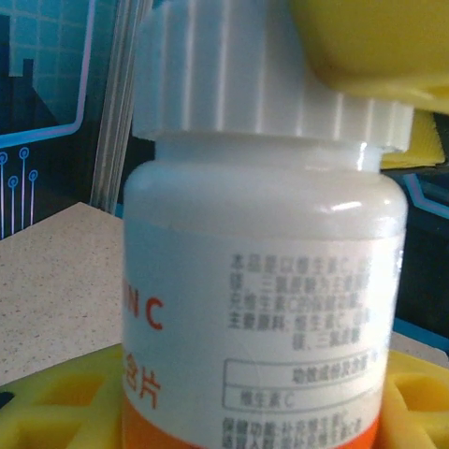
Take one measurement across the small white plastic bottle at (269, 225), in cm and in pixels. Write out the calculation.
Physical span ≈ 4.3 cm
Edges: (123, 221), (404, 230)
Span in the image = √((404 − 123)² + (230 − 221)²) = 281 px
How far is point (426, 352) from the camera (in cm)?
58.9
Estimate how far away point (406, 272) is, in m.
0.635
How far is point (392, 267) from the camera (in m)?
0.055
